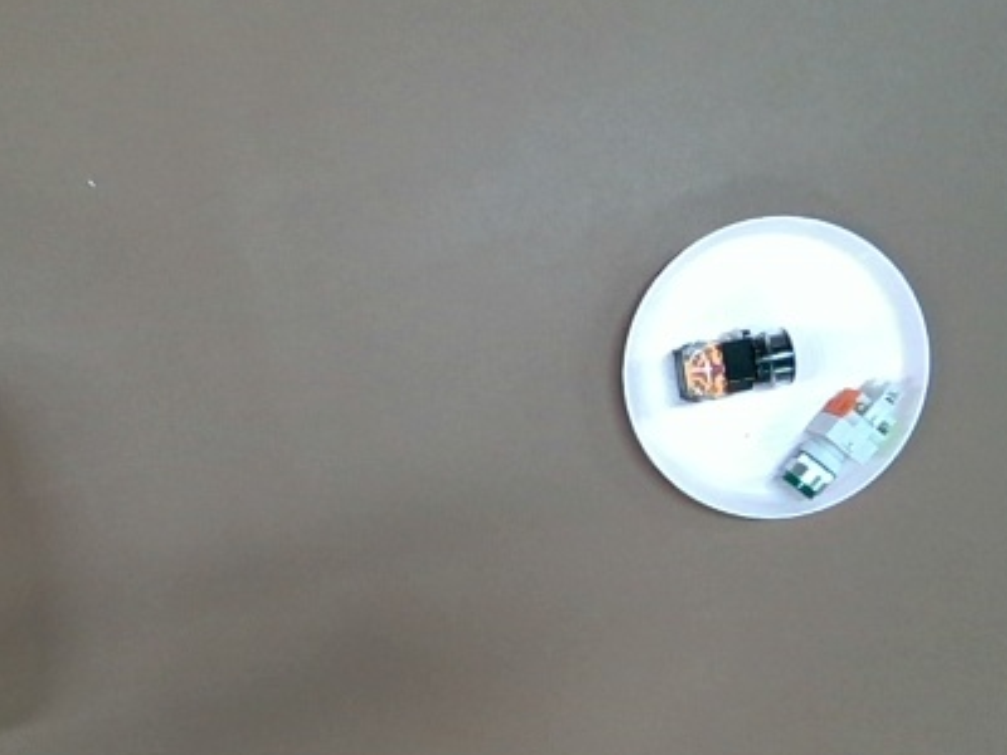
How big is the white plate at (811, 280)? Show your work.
Real size ≈ 18.5 cm
Edges: (625, 367), (927, 367)
Size in the image = 927 - 625 = 302 px
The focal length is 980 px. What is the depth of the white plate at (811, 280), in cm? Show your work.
Depth = focal length * real size / size in the image = 980 * 18.5 / 302 = 60.0 cm
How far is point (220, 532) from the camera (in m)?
0.648
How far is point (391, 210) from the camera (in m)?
0.614
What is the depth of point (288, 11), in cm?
60.1
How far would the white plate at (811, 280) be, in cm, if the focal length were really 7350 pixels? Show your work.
Depth = focal length * real size / size in the image = 7350 * 18.5 / 302 = 450.2 cm
